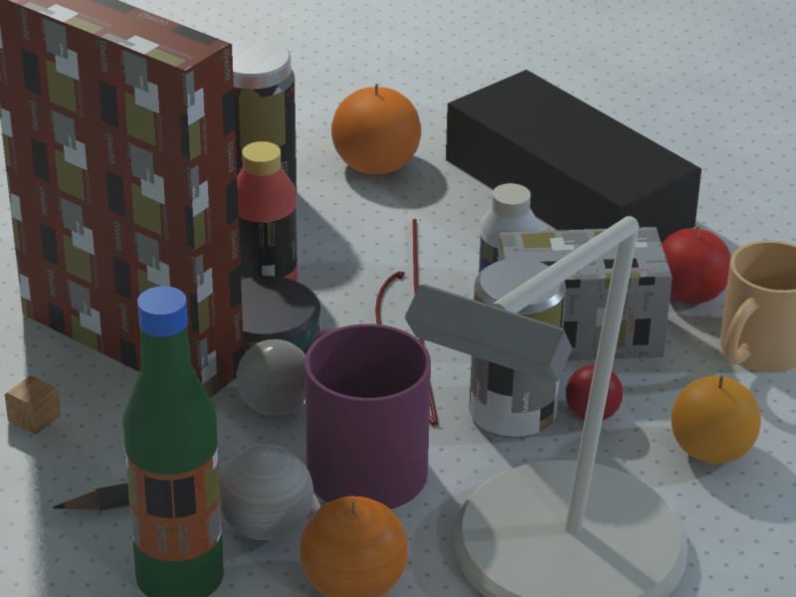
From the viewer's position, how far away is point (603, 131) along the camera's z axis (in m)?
1.793

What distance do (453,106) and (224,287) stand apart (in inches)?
14.43

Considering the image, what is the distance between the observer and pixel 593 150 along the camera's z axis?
5.800ft

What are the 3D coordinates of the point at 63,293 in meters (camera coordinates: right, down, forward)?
(-0.259, -0.004, 1.620)

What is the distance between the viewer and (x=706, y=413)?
1496mm

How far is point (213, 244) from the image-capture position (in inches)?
59.60

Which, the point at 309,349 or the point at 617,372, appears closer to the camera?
the point at 309,349

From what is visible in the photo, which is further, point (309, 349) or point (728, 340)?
point (728, 340)

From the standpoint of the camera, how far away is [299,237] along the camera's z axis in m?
1.763

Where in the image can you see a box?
[569,158]

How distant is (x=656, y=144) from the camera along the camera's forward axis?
1777mm

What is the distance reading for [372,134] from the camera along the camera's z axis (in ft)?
5.894

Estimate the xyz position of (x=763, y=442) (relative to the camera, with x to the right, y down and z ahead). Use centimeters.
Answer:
(27.1, 10.7, 155.2)

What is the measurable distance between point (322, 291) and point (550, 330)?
568 millimetres

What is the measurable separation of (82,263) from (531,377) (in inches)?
13.94

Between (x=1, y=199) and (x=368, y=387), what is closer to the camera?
(x=368, y=387)

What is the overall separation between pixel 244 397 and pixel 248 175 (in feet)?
0.639

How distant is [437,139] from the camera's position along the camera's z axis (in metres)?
1.893
